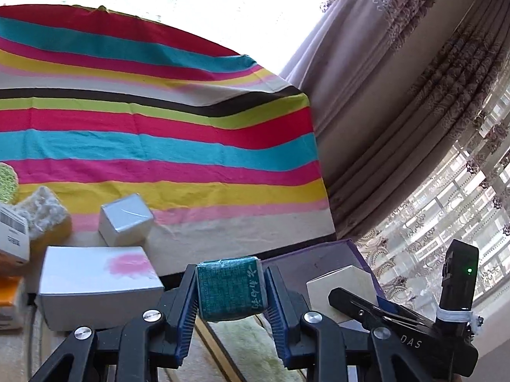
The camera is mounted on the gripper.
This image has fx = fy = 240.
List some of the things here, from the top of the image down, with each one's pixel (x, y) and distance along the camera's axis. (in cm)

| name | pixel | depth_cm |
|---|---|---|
| white box | [127, 221] | 19.8 |
| white box | [96, 287] | 12.9 |

